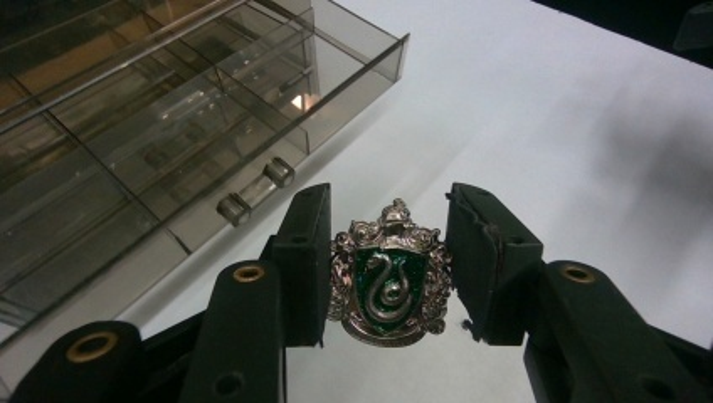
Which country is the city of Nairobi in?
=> Kenya
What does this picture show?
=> A dark robot gripper has its jaws around a small silver and green crest with a snake on it, above a white surface beside a clear plastic case with compartments.
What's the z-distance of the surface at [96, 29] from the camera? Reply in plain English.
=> Looks like 25.4 cm.
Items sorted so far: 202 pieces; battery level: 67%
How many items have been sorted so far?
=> 202 pieces have been sorted so far.
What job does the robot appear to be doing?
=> Picking up or placing a small item
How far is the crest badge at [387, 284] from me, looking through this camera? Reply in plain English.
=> The crest badge at [387, 284] sits about 8.3 cm away.
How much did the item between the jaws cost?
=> The photo doesn't show its price, so I can't tell.
